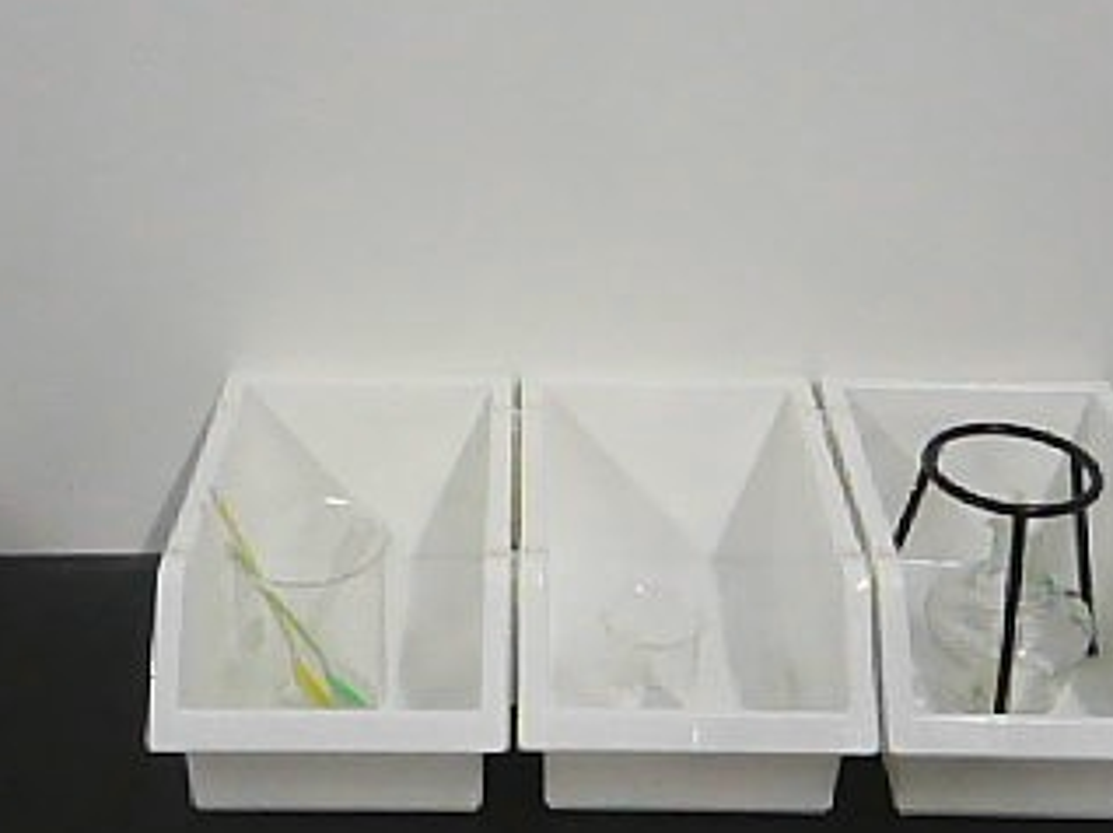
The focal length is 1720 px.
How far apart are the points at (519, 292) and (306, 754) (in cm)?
27.6
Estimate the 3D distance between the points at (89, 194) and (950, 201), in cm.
43.8
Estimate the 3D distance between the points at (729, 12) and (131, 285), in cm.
33.8
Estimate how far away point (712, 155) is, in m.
0.867
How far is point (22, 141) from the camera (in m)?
0.865
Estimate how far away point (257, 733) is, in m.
0.737
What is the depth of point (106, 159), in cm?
86.7
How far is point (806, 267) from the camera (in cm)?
89.1
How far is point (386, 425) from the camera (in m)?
0.920
